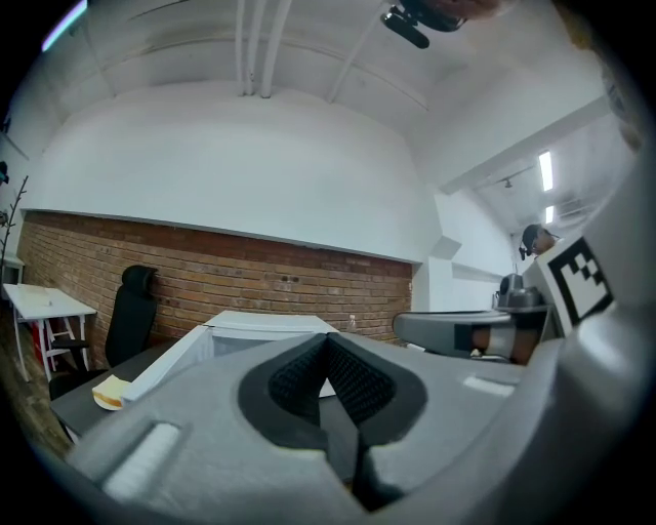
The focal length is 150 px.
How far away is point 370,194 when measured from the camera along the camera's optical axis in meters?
1.16

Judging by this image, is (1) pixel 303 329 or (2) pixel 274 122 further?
(2) pixel 274 122

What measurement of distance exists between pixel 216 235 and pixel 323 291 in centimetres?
78.6

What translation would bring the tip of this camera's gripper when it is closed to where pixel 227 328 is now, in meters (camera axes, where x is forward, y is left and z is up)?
(0.290, 0.315, -0.156)

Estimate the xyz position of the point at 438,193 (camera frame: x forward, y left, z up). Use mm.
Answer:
(1230, -1055, 639)

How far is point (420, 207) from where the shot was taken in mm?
1320

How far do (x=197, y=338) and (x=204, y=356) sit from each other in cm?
10.7

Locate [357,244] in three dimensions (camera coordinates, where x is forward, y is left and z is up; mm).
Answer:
(1039, -200, 105)

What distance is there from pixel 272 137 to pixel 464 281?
2.63 metres

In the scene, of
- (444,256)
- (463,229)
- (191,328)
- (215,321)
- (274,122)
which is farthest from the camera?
(463,229)

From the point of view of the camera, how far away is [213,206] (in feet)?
2.45

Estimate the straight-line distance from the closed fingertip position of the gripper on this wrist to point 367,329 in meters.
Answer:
1.15

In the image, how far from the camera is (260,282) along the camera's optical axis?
902mm

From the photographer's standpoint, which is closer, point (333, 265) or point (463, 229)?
point (333, 265)

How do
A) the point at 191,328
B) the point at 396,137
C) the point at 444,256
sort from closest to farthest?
the point at 191,328
the point at 444,256
the point at 396,137

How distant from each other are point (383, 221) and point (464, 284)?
157.9cm

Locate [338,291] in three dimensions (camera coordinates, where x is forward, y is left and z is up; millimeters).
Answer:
(1073, -76, -225)

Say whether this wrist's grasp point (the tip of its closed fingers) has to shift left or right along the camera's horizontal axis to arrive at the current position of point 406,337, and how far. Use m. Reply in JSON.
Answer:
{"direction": "right", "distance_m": 0.058}

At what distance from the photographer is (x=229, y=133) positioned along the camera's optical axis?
0.83m

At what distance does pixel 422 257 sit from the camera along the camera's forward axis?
4.163ft

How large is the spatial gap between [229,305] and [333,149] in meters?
1.38

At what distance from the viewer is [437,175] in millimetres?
1271

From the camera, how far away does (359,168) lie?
1.17 metres

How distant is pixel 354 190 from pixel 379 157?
58.4cm

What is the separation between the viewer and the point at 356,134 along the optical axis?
1249mm

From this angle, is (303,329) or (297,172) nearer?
(303,329)

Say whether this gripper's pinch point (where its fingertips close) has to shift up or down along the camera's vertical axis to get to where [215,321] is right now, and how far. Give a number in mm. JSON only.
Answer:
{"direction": "down", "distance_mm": 151}
